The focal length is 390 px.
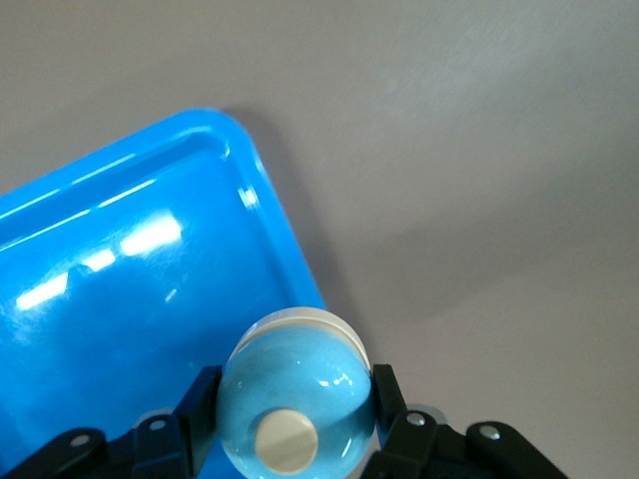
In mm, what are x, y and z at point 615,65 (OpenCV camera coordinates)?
(194, -116, 253)

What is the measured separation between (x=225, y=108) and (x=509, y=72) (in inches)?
7.61

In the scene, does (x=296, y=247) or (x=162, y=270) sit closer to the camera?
(x=296, y=247)

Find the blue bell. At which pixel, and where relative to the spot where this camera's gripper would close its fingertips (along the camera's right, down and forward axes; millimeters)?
(295, 398), offset (3, -11, -44)

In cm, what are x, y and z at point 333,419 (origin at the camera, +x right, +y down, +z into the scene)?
(0.4, 5.6, 12.1)

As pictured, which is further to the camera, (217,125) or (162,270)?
(162,270)

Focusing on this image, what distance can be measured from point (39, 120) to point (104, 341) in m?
0.166

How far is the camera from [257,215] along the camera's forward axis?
0.808ft

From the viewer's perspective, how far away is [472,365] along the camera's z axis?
28.8 cm

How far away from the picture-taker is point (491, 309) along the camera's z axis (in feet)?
0.921

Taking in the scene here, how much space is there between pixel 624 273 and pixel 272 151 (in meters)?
0.265

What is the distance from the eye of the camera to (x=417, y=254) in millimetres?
276

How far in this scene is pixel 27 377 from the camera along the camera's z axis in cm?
29.3

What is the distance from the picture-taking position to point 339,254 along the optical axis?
27.8 centimetres

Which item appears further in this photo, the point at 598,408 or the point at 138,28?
the point at 598,408

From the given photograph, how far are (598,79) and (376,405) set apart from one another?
0.262m

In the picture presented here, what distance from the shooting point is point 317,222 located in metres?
0.275

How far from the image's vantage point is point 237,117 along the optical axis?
0.869ft
